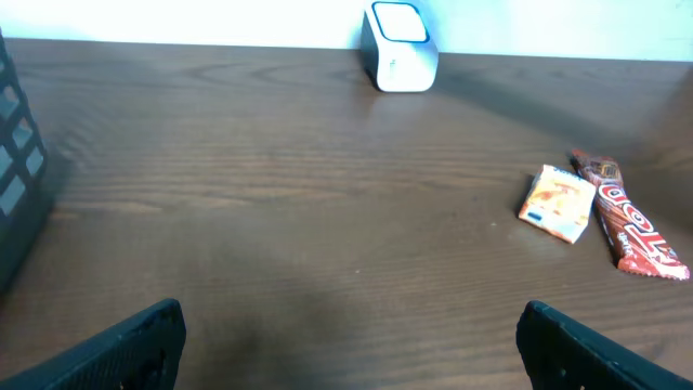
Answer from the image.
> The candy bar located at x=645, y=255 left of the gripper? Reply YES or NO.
NO.
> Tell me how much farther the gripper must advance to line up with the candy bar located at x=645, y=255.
18.2 cm.
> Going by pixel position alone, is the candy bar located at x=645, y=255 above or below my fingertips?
Above.
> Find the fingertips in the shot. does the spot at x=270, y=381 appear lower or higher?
Lower.
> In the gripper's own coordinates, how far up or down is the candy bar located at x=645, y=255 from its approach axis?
Down by 10.9 cm.
